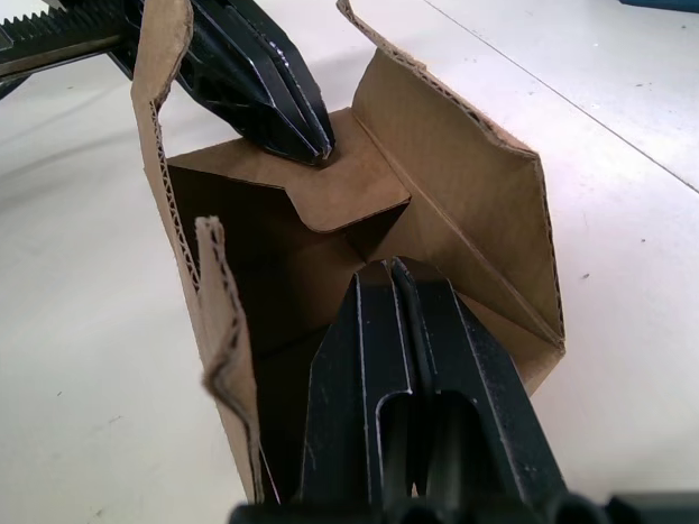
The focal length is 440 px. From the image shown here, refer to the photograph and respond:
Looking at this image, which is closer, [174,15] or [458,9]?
[174,15]

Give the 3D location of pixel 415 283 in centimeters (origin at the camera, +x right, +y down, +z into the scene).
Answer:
(1.2, 0.4, 8.2)

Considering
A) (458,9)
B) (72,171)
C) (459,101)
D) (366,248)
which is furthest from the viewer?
(458,9)

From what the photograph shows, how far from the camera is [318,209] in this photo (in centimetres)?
12.1

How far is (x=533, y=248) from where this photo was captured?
0.086m

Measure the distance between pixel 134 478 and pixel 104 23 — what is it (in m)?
0.139

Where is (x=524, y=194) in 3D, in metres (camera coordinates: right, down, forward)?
(0.033, -0.013, 0.082)

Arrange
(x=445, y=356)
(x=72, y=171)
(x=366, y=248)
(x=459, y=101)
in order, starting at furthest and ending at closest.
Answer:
1. (x=72, y=171)
2. (x=366, y=248)
3. (x=459, y=101)
4. (x=445, y=356)

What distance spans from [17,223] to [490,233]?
21.6 cm

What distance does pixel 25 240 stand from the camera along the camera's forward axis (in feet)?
0.647

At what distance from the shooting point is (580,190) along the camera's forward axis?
7.96 inches

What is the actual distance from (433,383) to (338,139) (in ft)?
0.317

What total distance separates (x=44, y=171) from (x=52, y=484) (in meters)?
0.159

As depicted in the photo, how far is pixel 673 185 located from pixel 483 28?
17.0 centimetres

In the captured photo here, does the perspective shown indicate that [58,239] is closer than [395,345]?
No

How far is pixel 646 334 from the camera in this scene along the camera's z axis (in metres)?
0.154

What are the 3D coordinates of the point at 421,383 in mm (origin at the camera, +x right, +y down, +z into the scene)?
(10, 17, 62)

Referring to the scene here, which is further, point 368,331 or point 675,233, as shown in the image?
point 675,233

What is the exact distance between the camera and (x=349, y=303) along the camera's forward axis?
77 millimetres

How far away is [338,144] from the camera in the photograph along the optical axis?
5.38 inches

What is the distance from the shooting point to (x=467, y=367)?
6.3 cm

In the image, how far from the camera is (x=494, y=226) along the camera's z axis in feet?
0.308

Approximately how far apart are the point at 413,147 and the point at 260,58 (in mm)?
48
